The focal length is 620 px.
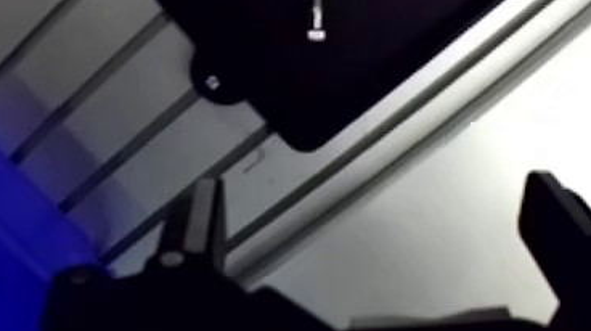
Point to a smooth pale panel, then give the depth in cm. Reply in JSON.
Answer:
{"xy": [585, 87], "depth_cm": 39.7}

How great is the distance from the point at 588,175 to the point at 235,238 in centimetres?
26.7

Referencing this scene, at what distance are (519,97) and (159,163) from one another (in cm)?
24.9

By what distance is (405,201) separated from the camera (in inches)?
16.71

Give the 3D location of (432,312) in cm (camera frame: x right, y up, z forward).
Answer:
(10.7, -11.6, 46.6)

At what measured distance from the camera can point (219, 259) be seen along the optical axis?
0.469 feet

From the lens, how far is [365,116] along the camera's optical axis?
0.408 metres

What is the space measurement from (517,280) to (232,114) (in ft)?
0.841

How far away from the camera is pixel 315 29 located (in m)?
0.364

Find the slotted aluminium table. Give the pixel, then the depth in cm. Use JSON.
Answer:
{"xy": [81, 55], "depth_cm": 37.9}

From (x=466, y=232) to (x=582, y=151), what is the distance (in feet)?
0.342

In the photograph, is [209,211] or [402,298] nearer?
[209,211]

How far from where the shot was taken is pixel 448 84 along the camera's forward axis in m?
0.404

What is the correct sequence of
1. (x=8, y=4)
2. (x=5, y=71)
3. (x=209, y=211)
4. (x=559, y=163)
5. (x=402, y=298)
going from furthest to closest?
(x=402, y=298)
(x=559, y=163)
(x=5, y=71)
(x=8, y=4)
(x=209, y=211)

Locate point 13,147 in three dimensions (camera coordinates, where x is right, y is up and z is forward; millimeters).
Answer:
(-198, 11, 402)

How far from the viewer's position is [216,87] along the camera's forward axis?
38.3cm

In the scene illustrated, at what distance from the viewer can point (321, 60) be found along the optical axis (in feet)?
1.258

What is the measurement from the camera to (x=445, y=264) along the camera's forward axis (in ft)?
1.468

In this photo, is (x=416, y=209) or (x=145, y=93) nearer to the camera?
(x=145, y=93)
